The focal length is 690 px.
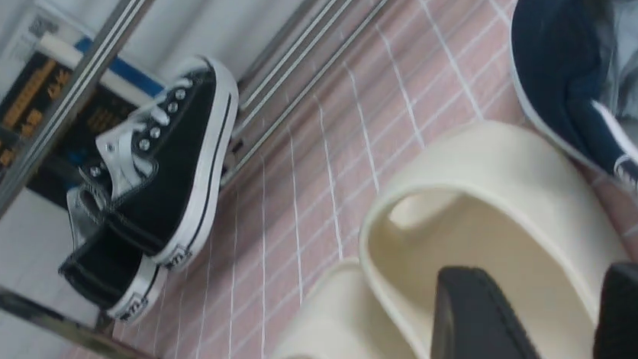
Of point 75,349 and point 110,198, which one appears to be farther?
point 75,349

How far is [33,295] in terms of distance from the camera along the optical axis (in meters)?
0.980

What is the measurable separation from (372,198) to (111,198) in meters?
0.242

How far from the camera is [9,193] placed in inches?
25.45

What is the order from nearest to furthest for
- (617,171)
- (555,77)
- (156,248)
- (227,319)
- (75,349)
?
1. (617,171)
2. (555,77)
3. (156,248)
4. (227,319)
5. (75,349)

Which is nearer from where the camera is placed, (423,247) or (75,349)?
(423,247)

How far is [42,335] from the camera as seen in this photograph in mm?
1054

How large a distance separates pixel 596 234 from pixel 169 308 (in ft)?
1.833

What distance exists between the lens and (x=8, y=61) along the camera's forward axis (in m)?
0.774

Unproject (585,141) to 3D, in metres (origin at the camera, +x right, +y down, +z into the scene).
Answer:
(0.122, -0.018, 0.330)

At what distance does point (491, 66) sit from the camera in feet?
1.644

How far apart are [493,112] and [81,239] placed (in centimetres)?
38.7

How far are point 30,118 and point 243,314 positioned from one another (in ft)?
1.243

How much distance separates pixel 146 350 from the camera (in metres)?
0.771

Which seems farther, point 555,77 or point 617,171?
point 555,77

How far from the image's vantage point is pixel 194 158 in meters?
0.620

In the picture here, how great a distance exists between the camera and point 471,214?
40.6 centimetres

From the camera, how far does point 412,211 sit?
0.450 m

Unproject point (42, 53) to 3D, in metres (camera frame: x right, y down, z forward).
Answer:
(-0.310, -0.142, 0.755)

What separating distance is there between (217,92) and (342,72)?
0.437ft

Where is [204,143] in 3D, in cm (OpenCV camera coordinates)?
(-10.6, -3.3, 63.6)

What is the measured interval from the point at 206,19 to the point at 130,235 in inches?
12.05

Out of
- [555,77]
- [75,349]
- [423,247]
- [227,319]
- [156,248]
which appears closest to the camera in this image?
[555,77]
